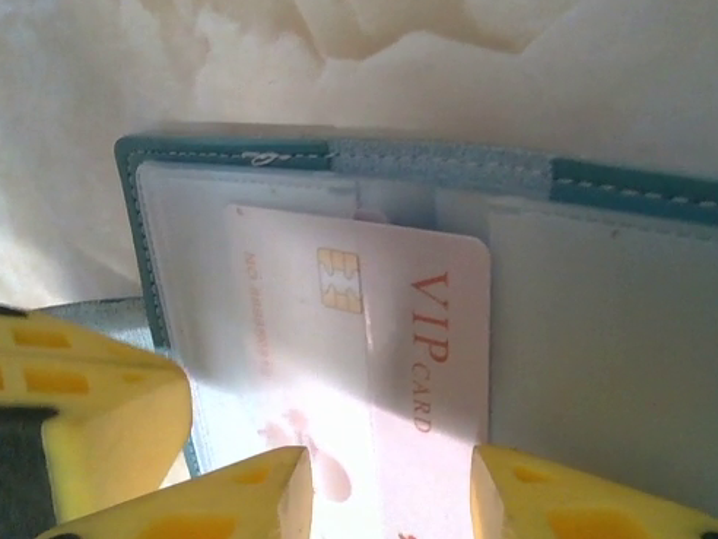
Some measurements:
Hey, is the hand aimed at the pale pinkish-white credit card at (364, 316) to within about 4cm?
yes

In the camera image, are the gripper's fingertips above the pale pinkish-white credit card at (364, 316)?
no

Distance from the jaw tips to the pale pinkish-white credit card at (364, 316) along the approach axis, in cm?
2.0cm

